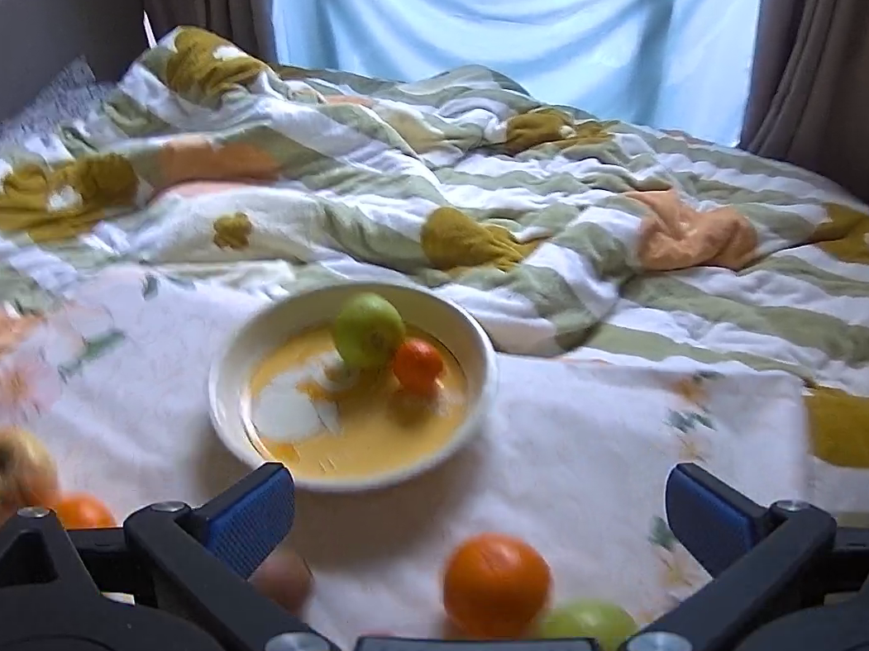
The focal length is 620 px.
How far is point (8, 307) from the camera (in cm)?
77.6
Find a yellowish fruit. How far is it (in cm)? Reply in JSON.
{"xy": [10, 471], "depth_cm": 29.7}
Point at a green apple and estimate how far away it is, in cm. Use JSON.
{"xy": [368, 333], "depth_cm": 42.0}
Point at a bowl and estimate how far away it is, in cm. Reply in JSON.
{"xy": [303, 311], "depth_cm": 46.9}
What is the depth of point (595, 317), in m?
0.777
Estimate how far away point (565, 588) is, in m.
0.323
